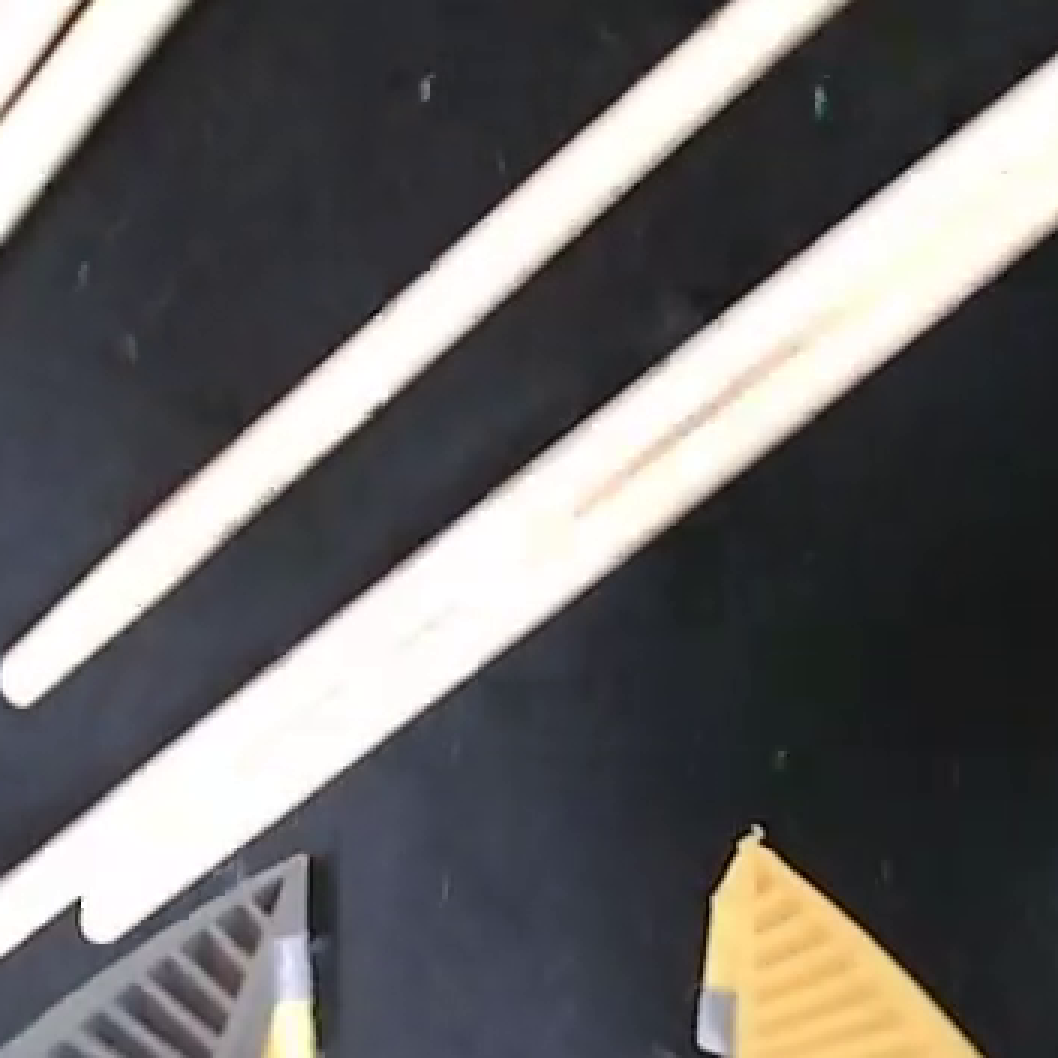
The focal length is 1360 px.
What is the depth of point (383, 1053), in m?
0.167
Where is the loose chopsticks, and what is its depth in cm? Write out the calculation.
Location: (674, 494)
Endpoints: (612, 401), (693, 506)
Size in pixels = √((693 − 612)² + (506 − 401)²) = 133 px
Physical size ≈ 1.4 cm
Depth = focal length × physical size ÷ size in pixels = 1360 × 1.4 ÷ 133 = 14.3 cm
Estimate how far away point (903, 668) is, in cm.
14.5
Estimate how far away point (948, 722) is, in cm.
14.7
